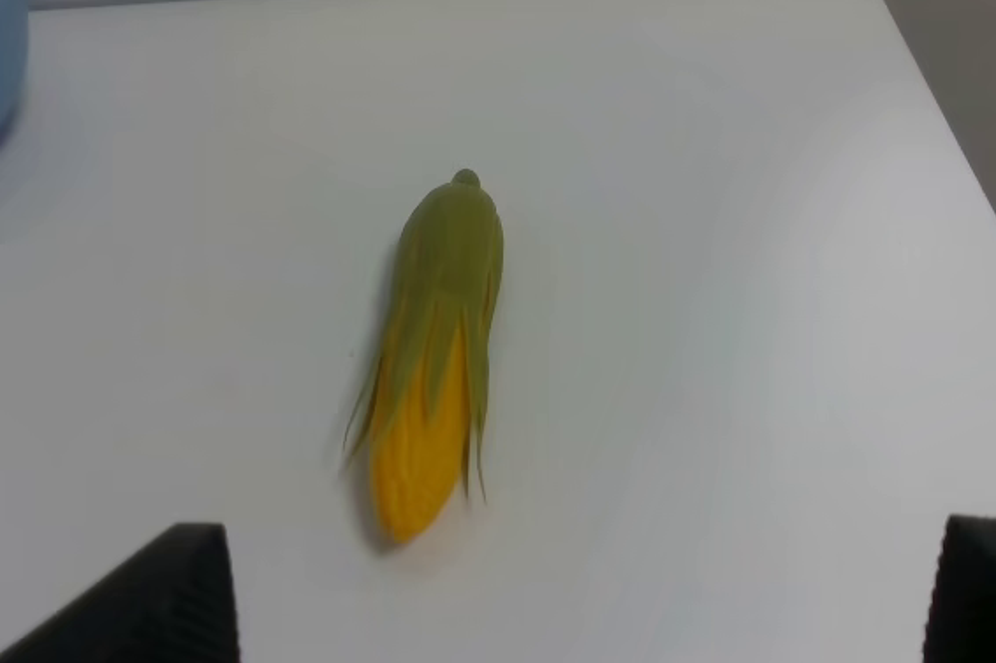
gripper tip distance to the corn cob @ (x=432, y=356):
12.5 inches
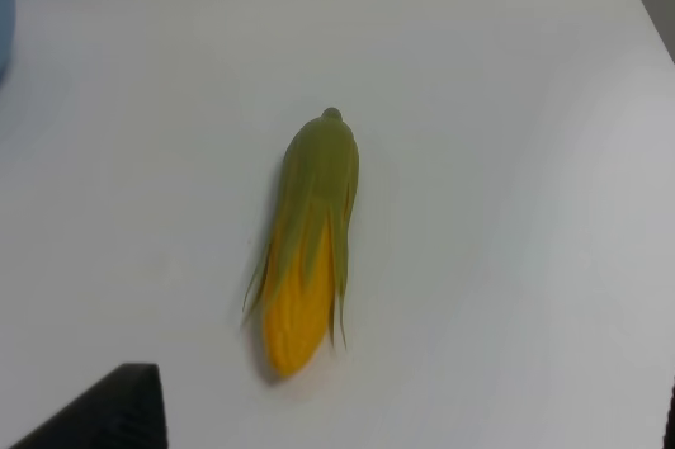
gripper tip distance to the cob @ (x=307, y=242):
12.5 inches
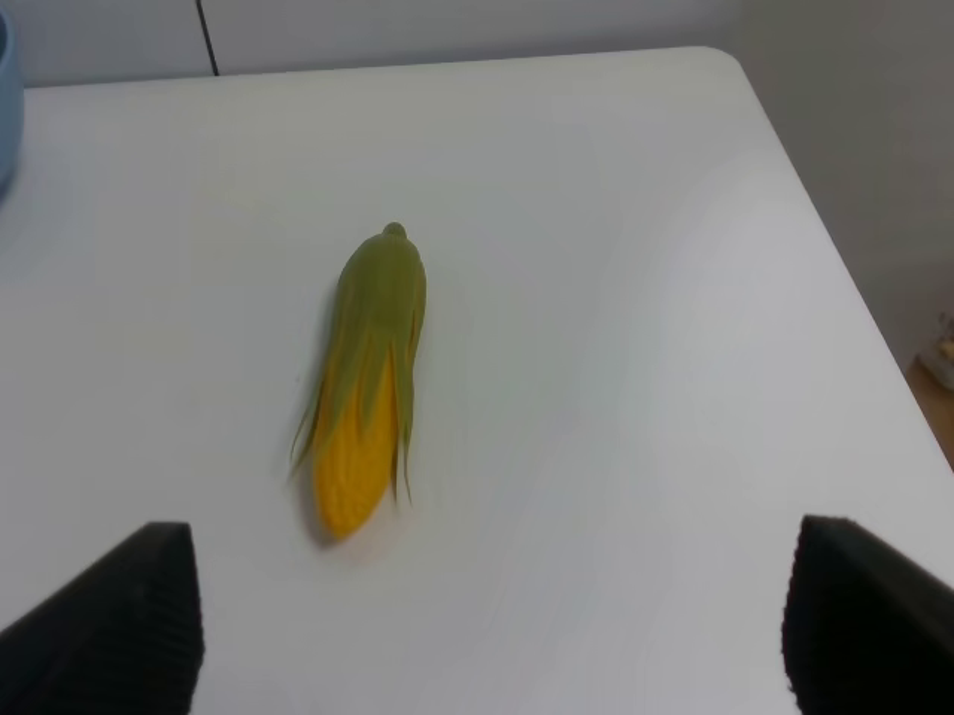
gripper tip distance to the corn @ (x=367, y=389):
12.4 inches
